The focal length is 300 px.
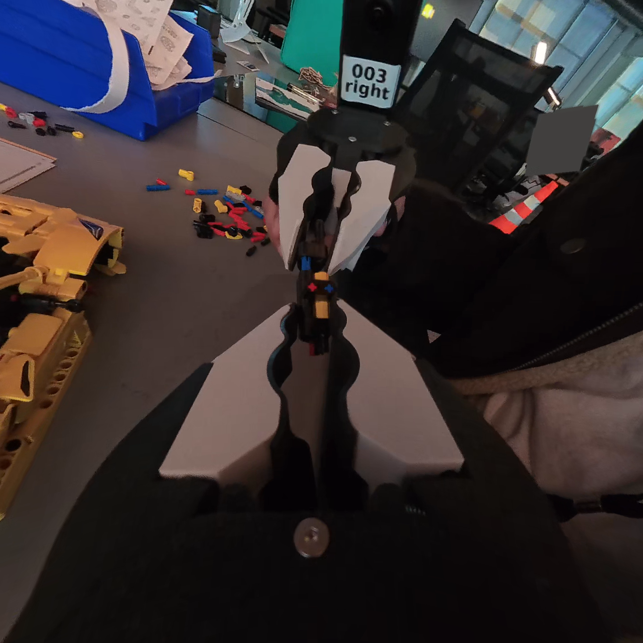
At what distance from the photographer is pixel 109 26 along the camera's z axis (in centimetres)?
28.4

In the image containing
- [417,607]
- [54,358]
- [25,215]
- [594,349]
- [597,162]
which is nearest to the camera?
[417,607]

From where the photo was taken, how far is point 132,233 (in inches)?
10.40

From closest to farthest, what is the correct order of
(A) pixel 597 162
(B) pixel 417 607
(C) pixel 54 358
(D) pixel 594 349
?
(B) pixel 417 607 → (C) pixel 54 358 → (D) pixel 594 349 → (A) pixel 597 162

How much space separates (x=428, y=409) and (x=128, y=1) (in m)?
0.58

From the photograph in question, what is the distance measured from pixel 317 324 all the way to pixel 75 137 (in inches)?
15.01

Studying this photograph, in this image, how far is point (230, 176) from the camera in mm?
400

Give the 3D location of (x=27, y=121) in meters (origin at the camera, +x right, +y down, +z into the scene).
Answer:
(-0.306, -0.207, 0.312)

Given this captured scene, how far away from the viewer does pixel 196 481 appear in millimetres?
60

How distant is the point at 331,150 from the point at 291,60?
3.922 feet

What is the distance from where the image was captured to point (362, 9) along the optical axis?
175 mm

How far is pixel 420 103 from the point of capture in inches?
43.59

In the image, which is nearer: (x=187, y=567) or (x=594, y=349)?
(x=187, y=567)

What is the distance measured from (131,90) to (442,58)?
1160 mm

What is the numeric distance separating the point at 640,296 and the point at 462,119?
1.06m

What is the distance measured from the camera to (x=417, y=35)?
4563mm

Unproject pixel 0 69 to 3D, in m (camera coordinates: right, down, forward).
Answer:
(-0.353, -0.276, 0.332)

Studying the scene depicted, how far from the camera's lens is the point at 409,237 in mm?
311

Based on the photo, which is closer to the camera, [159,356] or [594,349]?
[159,356]

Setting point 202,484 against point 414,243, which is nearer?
point 202,484

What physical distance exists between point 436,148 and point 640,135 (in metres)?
0.98

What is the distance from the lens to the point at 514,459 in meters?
0.07

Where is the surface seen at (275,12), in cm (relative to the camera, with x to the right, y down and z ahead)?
(-36.8, -248.2, 246.7)
